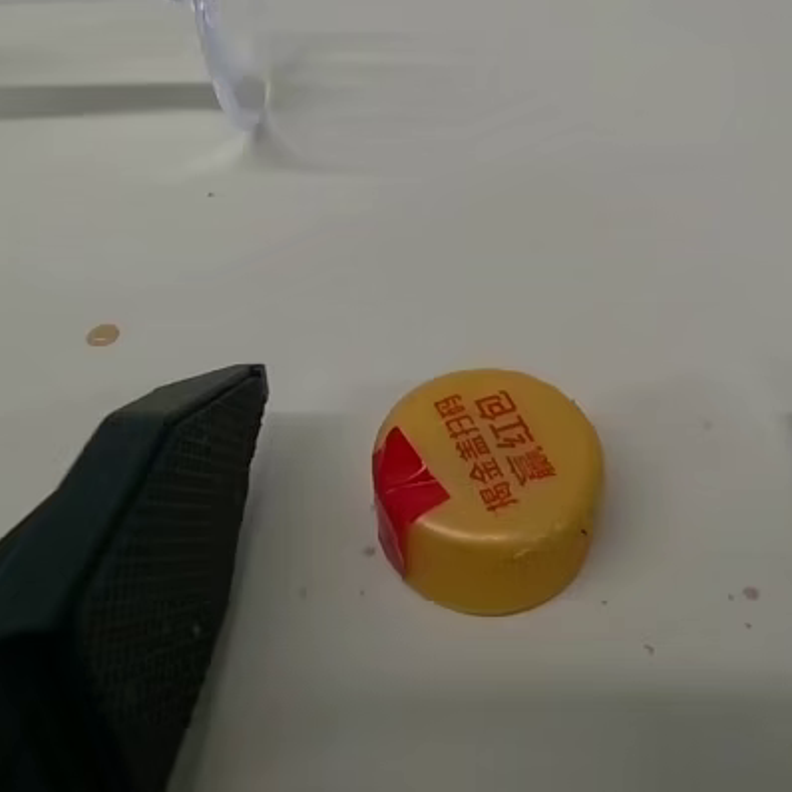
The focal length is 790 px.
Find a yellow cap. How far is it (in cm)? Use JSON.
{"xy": [486, 458], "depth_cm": 9.5}
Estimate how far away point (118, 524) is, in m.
0.063
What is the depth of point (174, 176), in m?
0.162
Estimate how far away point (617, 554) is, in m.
0.101
